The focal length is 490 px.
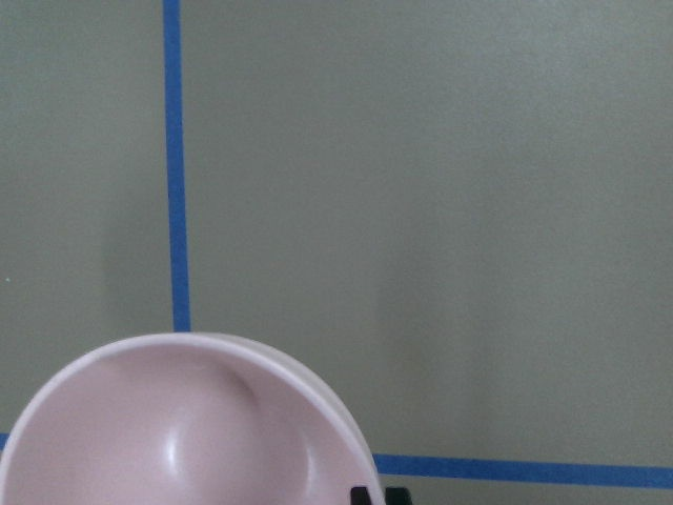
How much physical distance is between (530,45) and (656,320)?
14.3 centimetres

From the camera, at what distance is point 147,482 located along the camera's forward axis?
19.5 centimetres

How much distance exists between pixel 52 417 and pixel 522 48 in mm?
257

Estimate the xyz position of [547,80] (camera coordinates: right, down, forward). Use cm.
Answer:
(10.2, -8.2, 23.4)

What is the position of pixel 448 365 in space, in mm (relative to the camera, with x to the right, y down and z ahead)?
(56, 57, 241)

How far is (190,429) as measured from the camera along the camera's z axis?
0.202 m

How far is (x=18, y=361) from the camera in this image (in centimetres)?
28.3

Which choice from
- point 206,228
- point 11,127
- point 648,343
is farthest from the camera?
point 11,127

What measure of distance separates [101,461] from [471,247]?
185mm

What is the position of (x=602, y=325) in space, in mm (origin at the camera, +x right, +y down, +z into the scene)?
(126, 35, 229)

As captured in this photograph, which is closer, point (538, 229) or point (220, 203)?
point (538, 229)

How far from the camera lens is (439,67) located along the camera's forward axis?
242 mm

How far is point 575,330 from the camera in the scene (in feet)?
0.759

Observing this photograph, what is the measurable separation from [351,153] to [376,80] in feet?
0.128

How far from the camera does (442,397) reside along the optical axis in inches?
9.51

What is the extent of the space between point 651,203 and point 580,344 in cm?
7.4

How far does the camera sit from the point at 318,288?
0.253 m

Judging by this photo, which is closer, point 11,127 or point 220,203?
point 220,203

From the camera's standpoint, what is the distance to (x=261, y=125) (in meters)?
0.258

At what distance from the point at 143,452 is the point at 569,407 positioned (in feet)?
0.632

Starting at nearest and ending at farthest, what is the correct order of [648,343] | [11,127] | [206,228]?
[648,343], [206,228], [11,127]

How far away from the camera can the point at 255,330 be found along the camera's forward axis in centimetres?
25.9

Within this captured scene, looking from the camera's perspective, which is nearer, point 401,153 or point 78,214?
point 401,153
